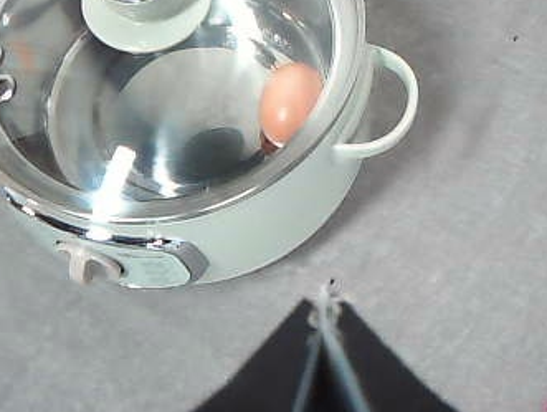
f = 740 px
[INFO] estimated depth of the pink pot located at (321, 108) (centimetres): Not visible
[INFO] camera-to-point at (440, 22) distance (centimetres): 57
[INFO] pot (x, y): (164, 75)
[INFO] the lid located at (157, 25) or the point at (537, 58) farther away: point at (537, 58)
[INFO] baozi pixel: Not found
